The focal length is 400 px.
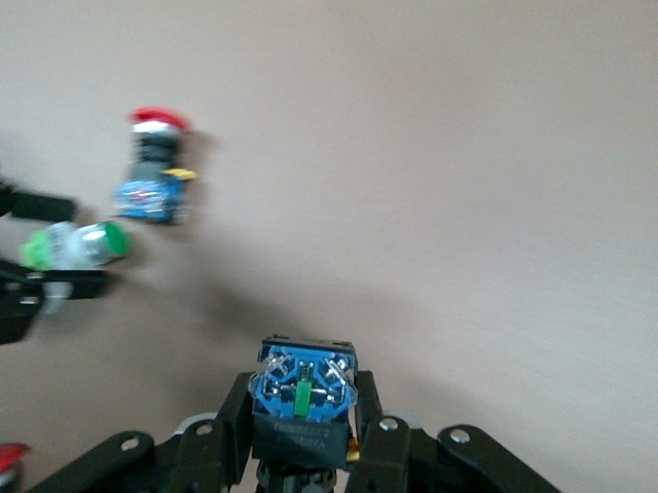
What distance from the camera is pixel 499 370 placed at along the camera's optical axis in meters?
0.226

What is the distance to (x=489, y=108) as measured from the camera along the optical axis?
0.251m

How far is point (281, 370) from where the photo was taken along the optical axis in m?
0.134

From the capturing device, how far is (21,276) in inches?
8.70

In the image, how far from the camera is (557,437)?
0.214 m

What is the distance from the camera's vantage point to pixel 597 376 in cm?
21.5

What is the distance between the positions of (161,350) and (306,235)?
12.6 cm

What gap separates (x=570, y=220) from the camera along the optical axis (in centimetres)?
23.1

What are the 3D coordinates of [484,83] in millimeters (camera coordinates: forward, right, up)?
(255, 99, 106)

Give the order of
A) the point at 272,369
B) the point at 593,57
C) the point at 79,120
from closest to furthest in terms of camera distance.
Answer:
the point at 272,369 → the point at 593,57 → the point at 79,120

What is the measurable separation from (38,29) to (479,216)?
39.4cm

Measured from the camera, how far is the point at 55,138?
31.7cm

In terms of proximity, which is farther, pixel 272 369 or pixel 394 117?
pixel 394 117

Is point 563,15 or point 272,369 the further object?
point 563,15

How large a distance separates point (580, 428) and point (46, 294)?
31.3 cm

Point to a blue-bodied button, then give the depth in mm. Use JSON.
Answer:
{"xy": [304, 401], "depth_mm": 124}

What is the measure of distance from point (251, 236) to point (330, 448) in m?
0.172

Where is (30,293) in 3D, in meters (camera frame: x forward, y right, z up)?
(0.228, -0.174, -0.026)
